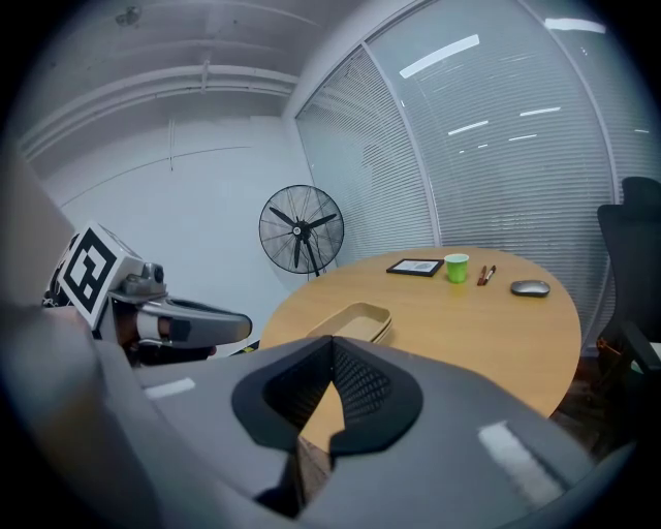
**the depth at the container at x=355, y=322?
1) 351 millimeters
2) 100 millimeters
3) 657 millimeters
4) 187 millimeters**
1

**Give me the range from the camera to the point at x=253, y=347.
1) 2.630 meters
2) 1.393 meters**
2

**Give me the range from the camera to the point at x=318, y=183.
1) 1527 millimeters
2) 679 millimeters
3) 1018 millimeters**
1

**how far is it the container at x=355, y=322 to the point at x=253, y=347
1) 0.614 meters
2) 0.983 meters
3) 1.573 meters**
3

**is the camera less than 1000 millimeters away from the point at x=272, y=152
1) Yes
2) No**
2

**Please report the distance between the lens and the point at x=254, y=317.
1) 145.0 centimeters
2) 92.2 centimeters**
1

